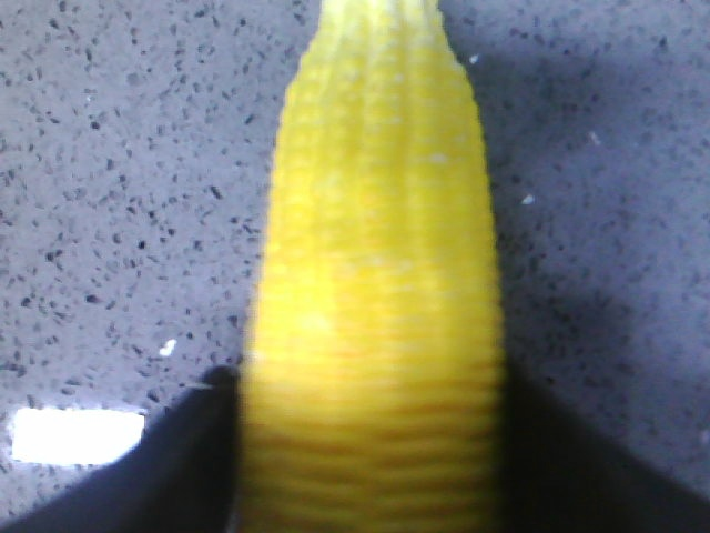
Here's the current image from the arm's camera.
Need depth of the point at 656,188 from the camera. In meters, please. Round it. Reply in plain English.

From where the picture was taken, the point at 656,188 is about 0.13 meters away.

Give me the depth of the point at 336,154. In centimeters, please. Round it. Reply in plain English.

The distance between the lens and the point at 336,154 is 9 centimeters.

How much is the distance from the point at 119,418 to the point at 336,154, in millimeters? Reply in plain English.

The distance from the point at 119,418 to the point at 336,154 is 84 millimeters.

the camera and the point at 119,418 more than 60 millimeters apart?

Yes.

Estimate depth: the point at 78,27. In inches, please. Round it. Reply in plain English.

Along the camera's viewing axis, the point at 78,27 is 5 inches out.

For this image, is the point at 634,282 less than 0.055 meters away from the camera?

No.

